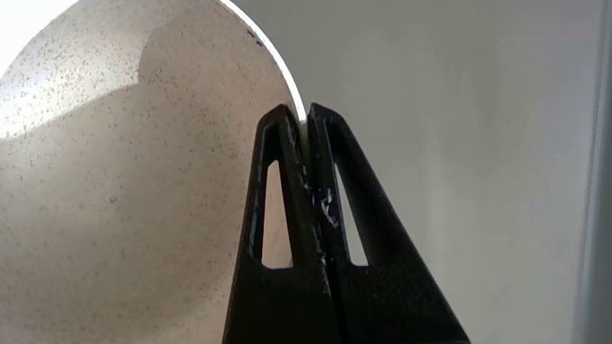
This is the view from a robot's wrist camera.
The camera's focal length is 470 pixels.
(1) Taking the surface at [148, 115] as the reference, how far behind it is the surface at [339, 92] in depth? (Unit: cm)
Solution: 6.6 cm
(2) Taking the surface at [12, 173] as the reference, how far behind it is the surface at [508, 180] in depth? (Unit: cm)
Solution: 6.2 cm
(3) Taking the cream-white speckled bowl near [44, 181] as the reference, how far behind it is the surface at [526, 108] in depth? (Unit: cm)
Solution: 4.6 cm
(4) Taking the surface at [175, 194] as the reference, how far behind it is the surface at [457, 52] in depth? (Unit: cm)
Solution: 4.3 cm
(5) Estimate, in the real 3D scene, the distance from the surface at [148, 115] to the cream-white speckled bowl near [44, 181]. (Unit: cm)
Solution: 4.8 cm
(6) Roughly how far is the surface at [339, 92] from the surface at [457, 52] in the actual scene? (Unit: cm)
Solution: 5.8 cm
